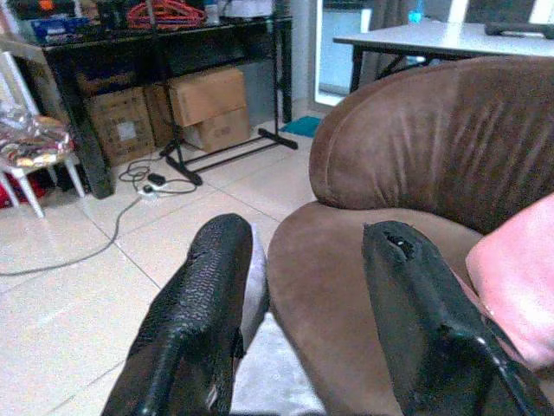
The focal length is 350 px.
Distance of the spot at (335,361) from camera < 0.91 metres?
Yes.
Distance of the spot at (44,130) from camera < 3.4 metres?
Yes.
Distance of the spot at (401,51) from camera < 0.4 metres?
No.
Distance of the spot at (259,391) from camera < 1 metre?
Yes.
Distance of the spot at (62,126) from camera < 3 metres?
Yes.
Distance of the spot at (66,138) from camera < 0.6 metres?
No.
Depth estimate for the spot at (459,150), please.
That's 0.81 metres.
